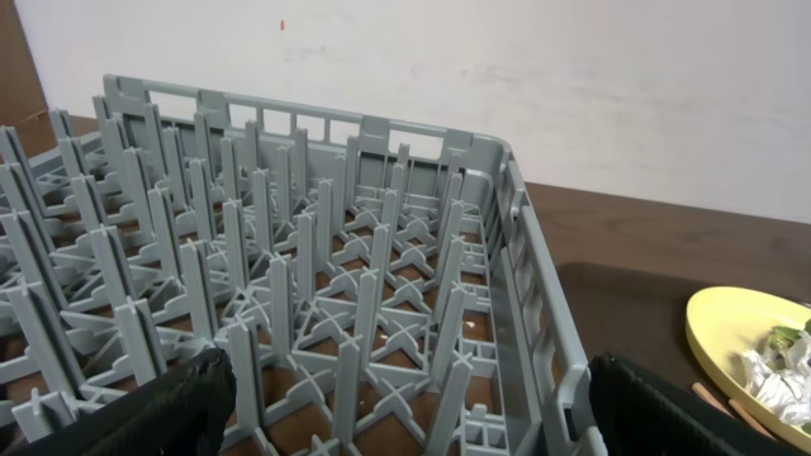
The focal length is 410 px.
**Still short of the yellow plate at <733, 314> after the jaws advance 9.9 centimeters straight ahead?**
yes

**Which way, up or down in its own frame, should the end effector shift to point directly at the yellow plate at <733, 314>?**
Down.

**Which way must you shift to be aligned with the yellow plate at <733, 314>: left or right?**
Right.

